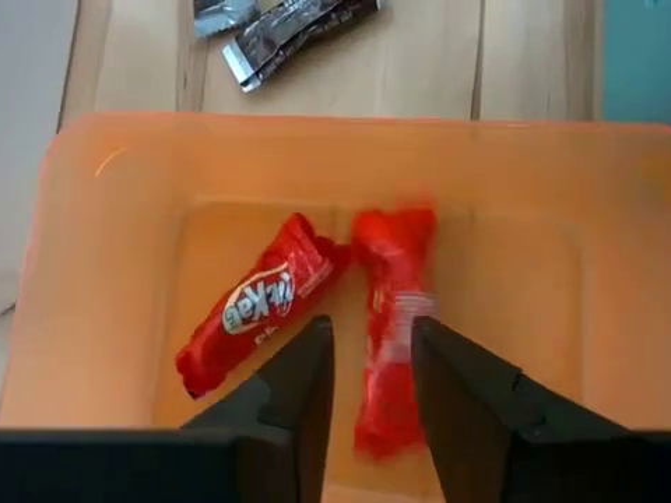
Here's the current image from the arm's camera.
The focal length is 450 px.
The actual distance between the red candy at (302, 263) and the orange tray at (585, 266) is close to 10.3 cm.
Measured along its longest side, the red candy at (302, 263) is about 7.3 cm.
The breadth of the red candy at (302, 263) is about 2.2 cm.
Looking through the camera, the orange tray is about 16.6 cm away.
The camera is separated from the red candy at (302, 263) by 15.7 cm.
